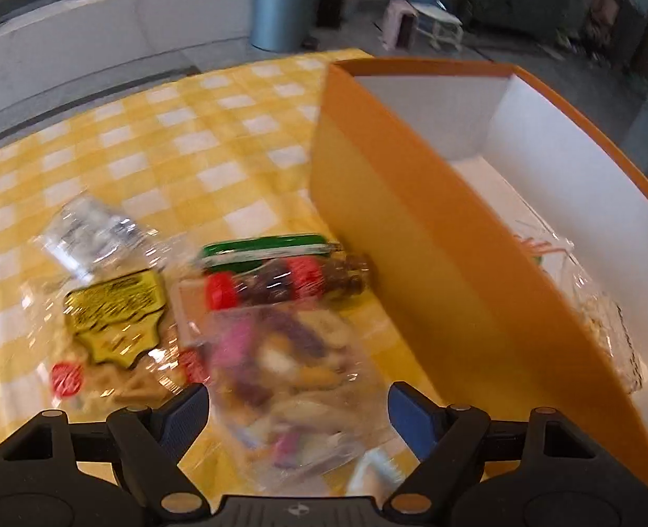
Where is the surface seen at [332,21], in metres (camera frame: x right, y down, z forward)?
(0.056, -1.169, 1.630)

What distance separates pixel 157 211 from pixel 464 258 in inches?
8.05

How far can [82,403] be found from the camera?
0.156 metres

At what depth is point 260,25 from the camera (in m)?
1.327

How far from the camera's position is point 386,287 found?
233 millimetres

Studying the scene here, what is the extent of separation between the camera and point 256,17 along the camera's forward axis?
4.310ft

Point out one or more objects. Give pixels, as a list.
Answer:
- clear mixed-snack bag (290, 366)

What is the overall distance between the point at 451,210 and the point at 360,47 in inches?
64.55

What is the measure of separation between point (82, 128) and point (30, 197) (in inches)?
3.83

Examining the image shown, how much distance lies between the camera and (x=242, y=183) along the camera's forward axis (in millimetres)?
288

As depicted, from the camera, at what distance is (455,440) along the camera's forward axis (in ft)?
0.261

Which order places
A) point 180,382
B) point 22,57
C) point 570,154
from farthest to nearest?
point 22,57 > point 570,154 > point 180,382

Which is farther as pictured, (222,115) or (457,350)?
(222,115)

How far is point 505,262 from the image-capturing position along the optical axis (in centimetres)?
14.8

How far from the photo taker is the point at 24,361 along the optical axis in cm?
17.6

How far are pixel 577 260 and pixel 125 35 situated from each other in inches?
59.67

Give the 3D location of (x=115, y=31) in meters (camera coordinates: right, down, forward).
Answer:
(-0.732, -0.867, 1.095)

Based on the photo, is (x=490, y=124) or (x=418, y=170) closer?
(x=418, y=170)
